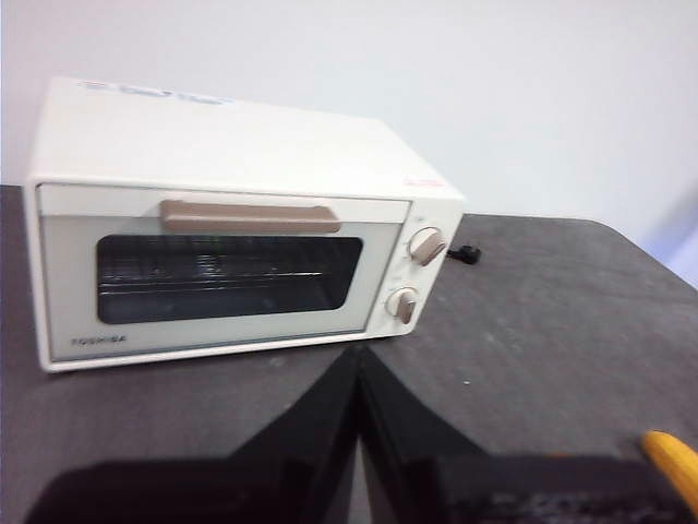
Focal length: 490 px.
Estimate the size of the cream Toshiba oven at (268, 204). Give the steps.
Physical size ≈ 35.1 cm
Endpoints: (27, 227), (453, 188)
Size in pixels = √((453 - 27)² + (227 - 188)²) = 428 px
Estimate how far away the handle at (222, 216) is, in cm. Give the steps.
Physical size ≈ 13.2 cm
Endpoints: (160, 215), (337, 218)
Size in pixels = √((337 - 160)² + (218 - 215)²) = 177 px
Distance from the camera = focal length × physical size / size in pixels = 490 × 13.2 / 177 = 36.5 cm
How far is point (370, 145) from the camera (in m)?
0.53
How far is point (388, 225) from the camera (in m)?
0.46
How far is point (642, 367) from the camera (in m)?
0.69
